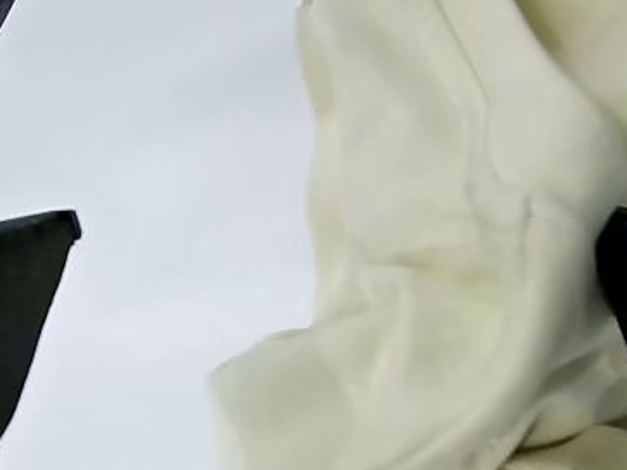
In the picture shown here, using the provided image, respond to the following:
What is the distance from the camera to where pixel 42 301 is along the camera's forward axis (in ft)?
0.304

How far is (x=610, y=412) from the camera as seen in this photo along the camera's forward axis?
0.306 ft

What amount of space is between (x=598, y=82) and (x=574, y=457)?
7.5 centimetres

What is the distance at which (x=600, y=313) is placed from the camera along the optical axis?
0.089 metres

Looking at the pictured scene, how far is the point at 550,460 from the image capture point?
0.095m

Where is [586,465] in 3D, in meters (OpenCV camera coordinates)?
(0.050, 0.042, 0.092)

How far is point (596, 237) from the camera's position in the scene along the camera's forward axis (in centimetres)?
8.5

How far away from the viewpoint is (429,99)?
11.5cm

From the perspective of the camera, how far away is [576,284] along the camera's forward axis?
8.2cm

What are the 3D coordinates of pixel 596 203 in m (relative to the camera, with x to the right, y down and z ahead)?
(0.047, -0.005, 0.083)

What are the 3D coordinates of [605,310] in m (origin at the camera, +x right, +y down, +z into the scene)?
(0.052, 0.013, 0.089)

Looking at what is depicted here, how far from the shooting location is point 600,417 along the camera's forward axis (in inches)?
3.70

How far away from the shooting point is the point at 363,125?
0.414ft
